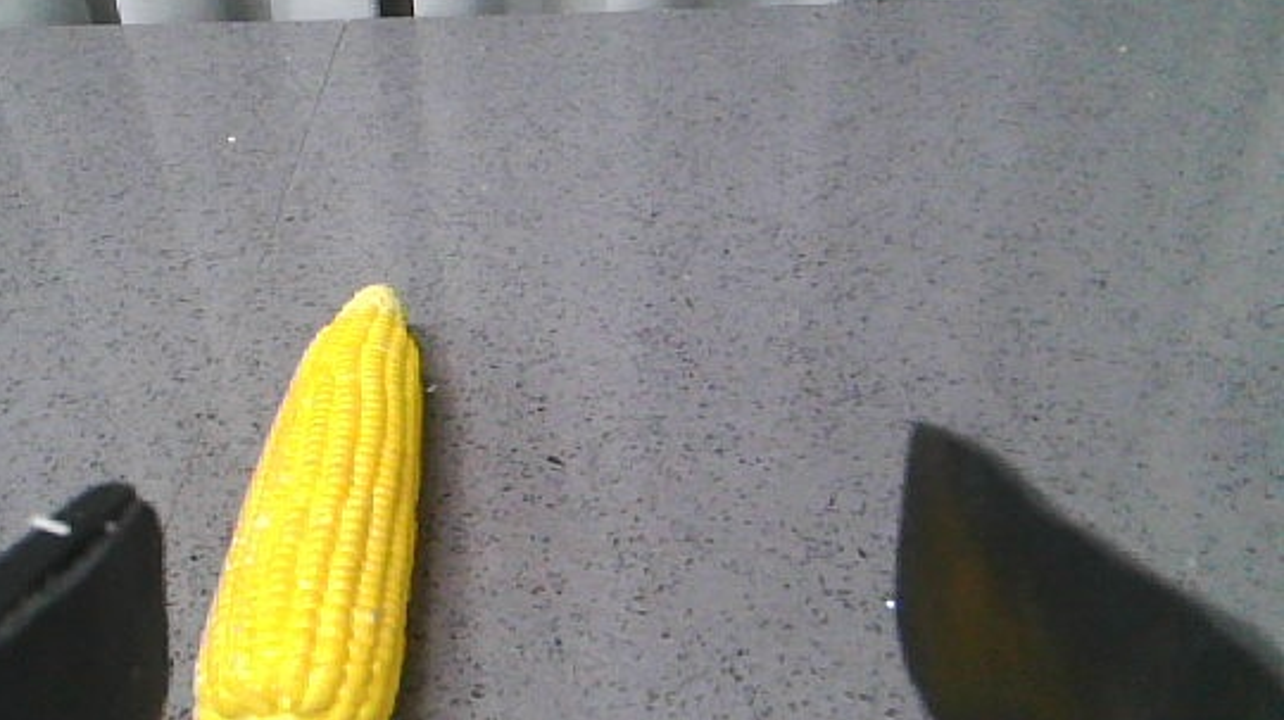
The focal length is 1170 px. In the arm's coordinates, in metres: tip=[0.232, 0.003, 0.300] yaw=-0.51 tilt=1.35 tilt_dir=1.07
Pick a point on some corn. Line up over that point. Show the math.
Corn: at (326, 531)
Where the gripper would land: below the image
Error right in the image ≈ -0.066 m
Error up in the image ≈ 0.136 m
Image right, in the arm's axes = (cos(yaw), sin(yaw)) = (cos(-0.51), sin(-0.51)) = (0.873, -0.488)
Image up, in the arm's axes = (-sin(yaw), cos(yaw)) = (0.488, 0.873)
Move = error right × image right + error up × image up = -0.066 × (0.873, -0.488) + 0.136 × (0.488, 0.873) = (0.009, 0.151) m
Target = tip + move = (0.232, 0.003) + (0.009, 0.151) = (0.241, 0.154) m
Distance to move = √(0.009² + 0.151²) = 0.151 m
Lined up before moving (within 0.02 m)? 0.151 ≥ 0.02, so no
